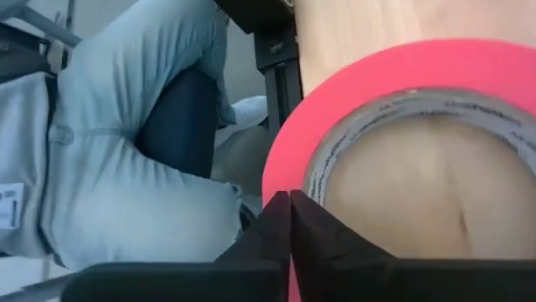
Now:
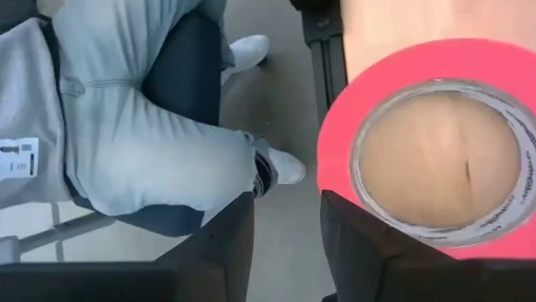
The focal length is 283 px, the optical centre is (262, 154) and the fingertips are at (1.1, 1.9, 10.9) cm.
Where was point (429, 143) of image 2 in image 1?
[407, 183]
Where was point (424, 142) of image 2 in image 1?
[401, 183]
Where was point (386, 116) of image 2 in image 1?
[354, 151]
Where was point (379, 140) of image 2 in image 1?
[347, 180]
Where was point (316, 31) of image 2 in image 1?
[270, 56]
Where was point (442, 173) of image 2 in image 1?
[427, 223]
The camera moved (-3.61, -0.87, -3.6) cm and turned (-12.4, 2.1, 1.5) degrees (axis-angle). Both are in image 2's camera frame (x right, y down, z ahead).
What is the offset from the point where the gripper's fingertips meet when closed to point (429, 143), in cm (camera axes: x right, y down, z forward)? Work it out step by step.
Match in image 1: (407, 183)
Lens distortion: small
With the camera's turn undone = (407, 183) rotated by (12.4, -2.1, -1.5) degrees = (394, 118)
Disparity in x = 394 - 429 = -35 px
Pixels from centre = 394 - 262 = 132 px
Depth = (focal length * move right - pixels from centre * move ahead) / disparity = (283 * (-3.61) - 132 * (-3.6)) / (-35) = (-1021.63 - (-475.2)) / (-35) = -546.43 / (-35) = 15.6 cm
Right of the camera = (x - centre x) * depth / focal length = (429 - 262) * 15.6 / 283 = 9.2 cm
Down from the camera = (y - centre y) * depth / focal length = (143 - 154) * 15.6 / 283 = -0.6 cm
From the fingertips = (right, down, depth) - fingertips = (9.2, -0.6, 15.6) - (1.1, 1.9, 10.9) = (8.1, -2.5, 4.7) cm
Between the fingers? no
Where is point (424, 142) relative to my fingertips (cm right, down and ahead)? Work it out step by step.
Match in image 1: (401, 183)
Lens distortion: small
With the camera's turn undone = (401, 183) rotated by (12.4, -2.1, -1.5) degrees = (389, 118)
Disparity in x = 389 - 424 = -35 px
Pixels from centre = 389 - 262 = 127 px
Depth = (focal length * move right - pixels from centre * move ahead) / disparity = (283 * (-3.61) - 127 * (-3.6)) / (-35) = (-1021.63 - (-457.2)) / (-35) = -564.43 / (-35) = 16.1 cm
Right of the camera = (x - centre x) * depth / focal length = (424 - 262) * 16.1 / 283 = 9.2 cm
Down from the camera = (y - centre y) * depth / focal length = (142 - 154) * 16.1 / 283 = -0.7 cm
From the fingertips = (right, down, depth) - fingertips = (9.2, -0.7, 16.1) - (1.1, 1.9, 10.9) = (8.1, -2.6, 5.2) cm
Between the fingers? no
